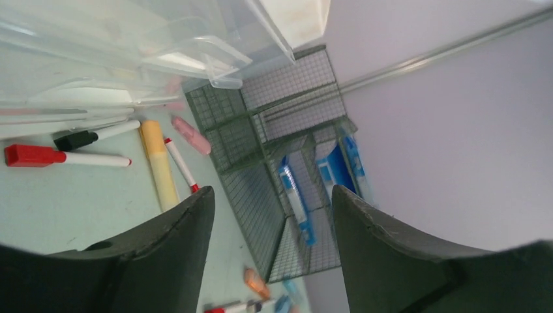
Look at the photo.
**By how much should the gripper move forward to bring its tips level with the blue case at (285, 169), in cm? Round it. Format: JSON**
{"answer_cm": 21}

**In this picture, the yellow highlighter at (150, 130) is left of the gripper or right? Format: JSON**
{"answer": "left"}

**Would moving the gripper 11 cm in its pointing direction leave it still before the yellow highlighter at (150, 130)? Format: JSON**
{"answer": true}

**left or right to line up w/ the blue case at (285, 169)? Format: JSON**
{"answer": "right"}

